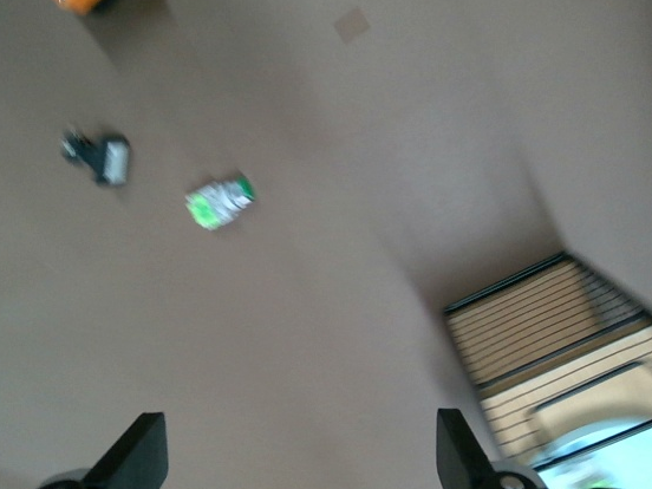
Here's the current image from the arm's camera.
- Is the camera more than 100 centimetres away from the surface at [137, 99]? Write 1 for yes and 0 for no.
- 0
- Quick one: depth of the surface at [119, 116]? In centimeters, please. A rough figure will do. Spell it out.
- Forty-eight centimetres.
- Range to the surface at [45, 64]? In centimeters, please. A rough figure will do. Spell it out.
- Forty-seven centimetres.
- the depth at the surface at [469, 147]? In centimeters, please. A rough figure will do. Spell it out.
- Forty-seven centimetres.
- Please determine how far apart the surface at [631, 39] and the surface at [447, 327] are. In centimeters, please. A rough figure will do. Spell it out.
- Thirty-five centimetres.
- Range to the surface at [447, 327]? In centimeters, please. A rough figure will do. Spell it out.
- Fifty-four centimetres.
